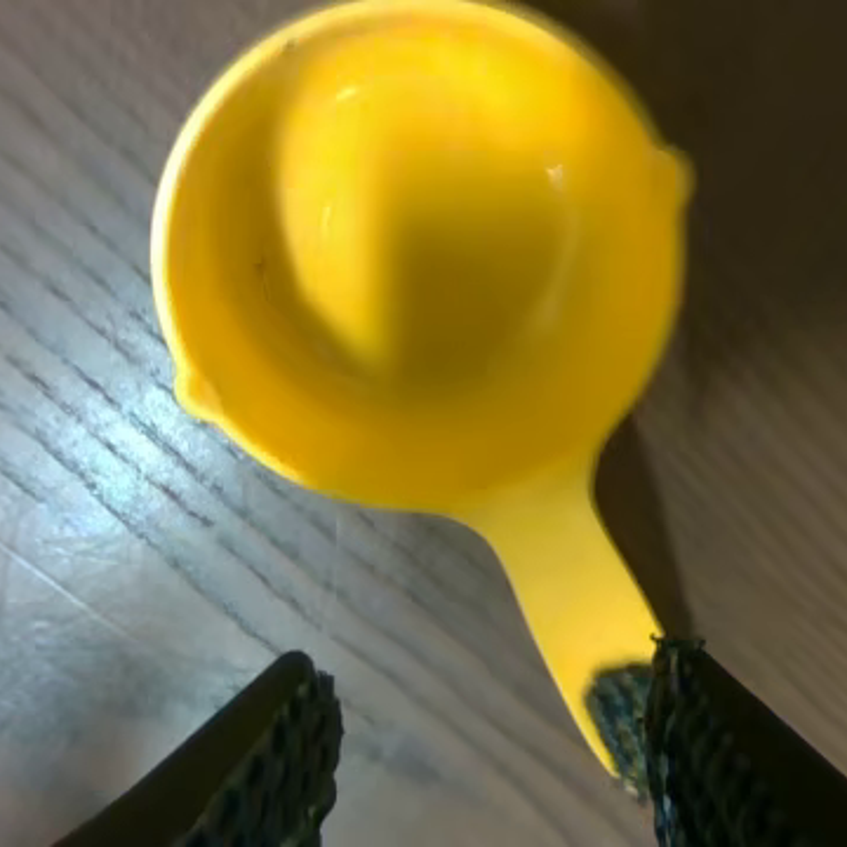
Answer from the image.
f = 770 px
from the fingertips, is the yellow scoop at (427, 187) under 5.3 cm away No
